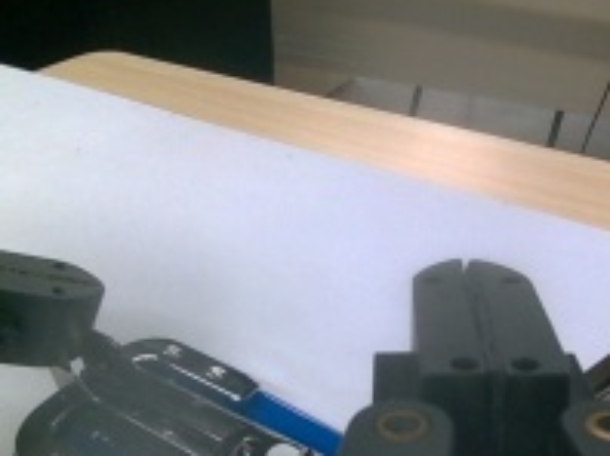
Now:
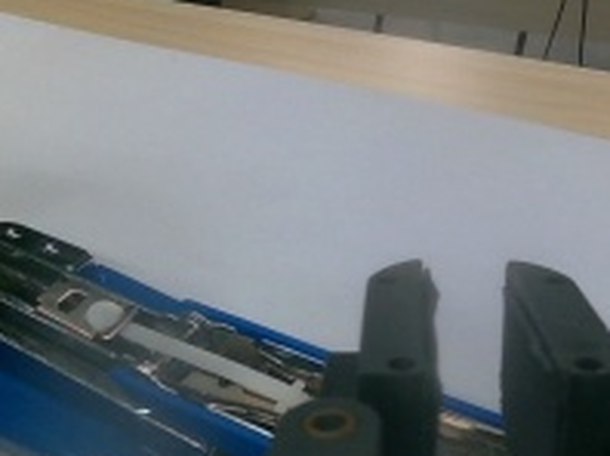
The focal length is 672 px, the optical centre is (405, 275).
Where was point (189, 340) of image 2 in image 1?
out of view
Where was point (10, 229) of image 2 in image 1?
[170, 347]
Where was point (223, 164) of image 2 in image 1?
[359, 276]
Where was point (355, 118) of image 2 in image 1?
[486, 232]
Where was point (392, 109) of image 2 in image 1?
[521, 224]
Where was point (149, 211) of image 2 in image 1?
[292, 325]
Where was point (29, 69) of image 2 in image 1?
[145, 157]
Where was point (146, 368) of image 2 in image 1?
out of view
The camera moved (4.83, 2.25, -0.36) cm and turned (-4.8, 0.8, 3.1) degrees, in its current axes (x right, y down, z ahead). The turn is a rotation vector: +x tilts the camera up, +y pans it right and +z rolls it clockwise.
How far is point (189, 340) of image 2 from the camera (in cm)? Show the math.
In image 1: out of view, so can't triangulate
Estimated depth ~ 14.5 cm
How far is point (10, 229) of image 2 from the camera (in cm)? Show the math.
In image 1: (170, 347)
Lens distortion: small
Without the rotation = (170, 347) rotated by (4.8, -0.8, -3.1) degrees = (164, 303)
Disparity in x = 164 - 10 = 154 px
Pixels from centre = 164 - 405 = -241 px
Depth = (focal length * move right - pixels from centre * move ahead) / disparity = (672 * 4.83 - (-241) * (-0.36)) / 154 = (3245.76 - 86.76) / 154 = 3159 / 154 = 20.5 cm
